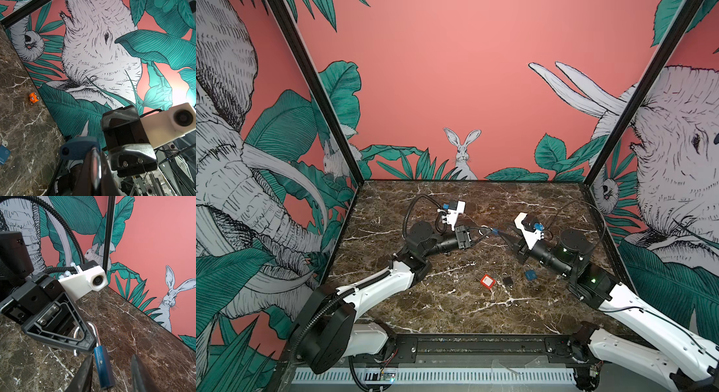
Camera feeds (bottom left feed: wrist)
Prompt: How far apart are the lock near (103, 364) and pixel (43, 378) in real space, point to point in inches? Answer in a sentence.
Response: Taking depth into account, the lock near (103, 364) and pixel (43, 378) are 14.3 inches apart.

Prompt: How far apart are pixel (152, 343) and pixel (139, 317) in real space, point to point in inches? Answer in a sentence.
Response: Taking depth into account, pixel (152, 343) and pixel (139, 317) are 6.5 inches apart.

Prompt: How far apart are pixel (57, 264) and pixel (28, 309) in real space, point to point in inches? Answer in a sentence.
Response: Taking depth into account, pixel (57, 264) and pixel (28, 309) are 24.1 inches apart.

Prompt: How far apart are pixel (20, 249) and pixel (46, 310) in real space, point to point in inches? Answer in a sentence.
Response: Taking depth into account, pixel (20, 249) and pixel (46, 310) are 4.2 inches apart.

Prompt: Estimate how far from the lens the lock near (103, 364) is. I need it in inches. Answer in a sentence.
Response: The picture puts the lock near (103, 364) at a depth of 4.1 inches.

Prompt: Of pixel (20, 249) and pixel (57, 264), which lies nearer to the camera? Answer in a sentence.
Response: Between pixel (20, 249) and pixel (57, 264), the lens is nearest to pixel (20, 249).

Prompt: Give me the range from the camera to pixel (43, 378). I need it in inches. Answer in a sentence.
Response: Pixel (43, 378) is at a depth of 14.3 inches.

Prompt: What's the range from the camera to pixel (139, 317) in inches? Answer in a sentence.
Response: Pixel (139, 317) is at a depth of 24.3 inches.

